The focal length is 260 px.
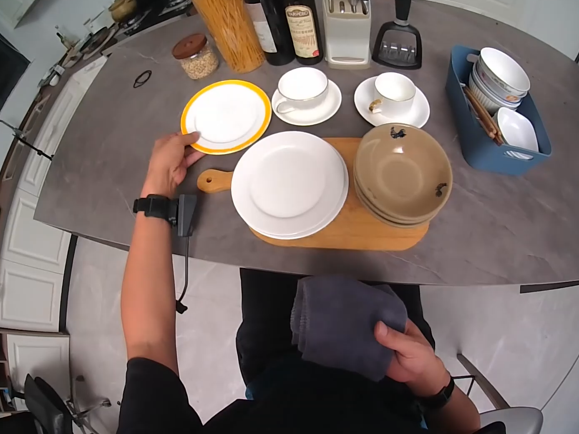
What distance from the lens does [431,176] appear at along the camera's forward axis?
30.8cm

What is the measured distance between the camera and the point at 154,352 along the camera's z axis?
0.284 m

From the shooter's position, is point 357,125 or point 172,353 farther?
point 357,125

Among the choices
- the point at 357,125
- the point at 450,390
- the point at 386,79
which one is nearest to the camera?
the point at 450,390

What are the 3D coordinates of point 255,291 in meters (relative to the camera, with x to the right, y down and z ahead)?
(-0.081, 0.184, 0.607)

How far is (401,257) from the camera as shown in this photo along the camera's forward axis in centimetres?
35.6

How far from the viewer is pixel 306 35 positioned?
42.4cm

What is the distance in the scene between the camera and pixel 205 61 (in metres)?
0.509

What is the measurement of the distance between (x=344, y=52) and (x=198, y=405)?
173.9 centimetres

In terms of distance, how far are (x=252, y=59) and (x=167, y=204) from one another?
1.281ft

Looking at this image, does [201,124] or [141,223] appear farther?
[201,124]

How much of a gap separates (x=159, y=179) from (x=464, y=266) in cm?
49.1

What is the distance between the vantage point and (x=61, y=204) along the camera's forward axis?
0.540m

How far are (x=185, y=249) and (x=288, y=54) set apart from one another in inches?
18.25

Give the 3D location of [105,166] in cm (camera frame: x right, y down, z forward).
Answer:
(-47.7, -13.1, 53.7)

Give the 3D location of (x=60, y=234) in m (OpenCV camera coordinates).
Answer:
(-1.762, 0.143, 1.391)

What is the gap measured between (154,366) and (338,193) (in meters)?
0.356

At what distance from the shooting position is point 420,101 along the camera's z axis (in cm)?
40.8

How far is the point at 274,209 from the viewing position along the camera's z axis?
37.8 centimetres

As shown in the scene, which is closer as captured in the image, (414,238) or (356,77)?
(414,238)

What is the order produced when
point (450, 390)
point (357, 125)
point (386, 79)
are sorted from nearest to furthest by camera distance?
1. point (450, 390)
2. point (386, 79)
3. point (357, 125)

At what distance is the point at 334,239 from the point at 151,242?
267mm

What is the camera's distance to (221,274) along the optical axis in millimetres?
1241
